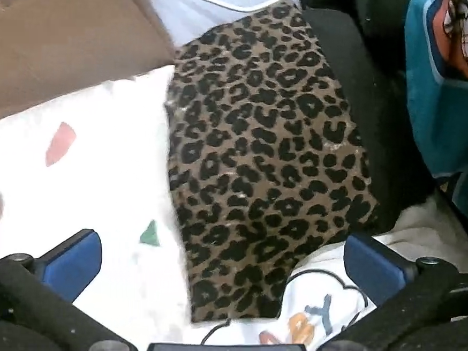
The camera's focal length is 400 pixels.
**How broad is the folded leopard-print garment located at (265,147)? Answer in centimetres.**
19.9 centimetres

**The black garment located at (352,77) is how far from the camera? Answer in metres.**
0.444 metres

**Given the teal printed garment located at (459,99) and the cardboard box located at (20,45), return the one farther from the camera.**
the cardboard box

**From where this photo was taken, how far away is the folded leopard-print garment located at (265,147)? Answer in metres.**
0.400 metres

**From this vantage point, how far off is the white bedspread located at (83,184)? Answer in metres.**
0.509 metres

